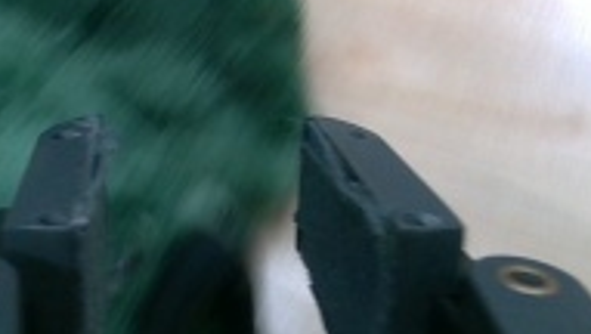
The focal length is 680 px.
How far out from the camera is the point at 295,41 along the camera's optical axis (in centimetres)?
16.0

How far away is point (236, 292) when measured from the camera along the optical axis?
4.18 inches

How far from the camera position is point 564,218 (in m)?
0.152

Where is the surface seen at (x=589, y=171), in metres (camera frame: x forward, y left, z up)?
(0.158, -0.060, -0.001)

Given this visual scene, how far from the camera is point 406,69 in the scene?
0.172 m

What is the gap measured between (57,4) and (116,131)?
4.9 centimetres

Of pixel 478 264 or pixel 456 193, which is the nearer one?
pixel 478 264

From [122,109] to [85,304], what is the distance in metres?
0.068

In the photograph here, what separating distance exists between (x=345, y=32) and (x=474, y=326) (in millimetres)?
118

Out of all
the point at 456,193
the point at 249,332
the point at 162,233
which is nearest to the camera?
the point at 162,233

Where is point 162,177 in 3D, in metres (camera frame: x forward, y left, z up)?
(0.115, 0.023, -0.002)

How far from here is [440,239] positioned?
2.99 inches

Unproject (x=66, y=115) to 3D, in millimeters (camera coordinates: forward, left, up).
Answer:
(127, 45, 10)

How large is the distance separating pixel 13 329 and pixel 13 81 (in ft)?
0.277

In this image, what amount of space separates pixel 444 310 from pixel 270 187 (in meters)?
0.070

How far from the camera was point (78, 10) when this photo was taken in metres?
0.153

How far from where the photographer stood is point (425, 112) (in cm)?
16.6

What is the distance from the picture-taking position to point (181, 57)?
0.492 feet

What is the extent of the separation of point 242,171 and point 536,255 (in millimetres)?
61

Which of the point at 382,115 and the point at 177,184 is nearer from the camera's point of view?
the point at 177,184

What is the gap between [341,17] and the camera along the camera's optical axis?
0.182 metres

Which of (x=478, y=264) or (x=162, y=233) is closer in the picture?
(x=478, y=264)

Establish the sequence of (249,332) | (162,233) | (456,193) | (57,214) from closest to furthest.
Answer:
(57,214) < (162,233) < (249,332) < (456,193)
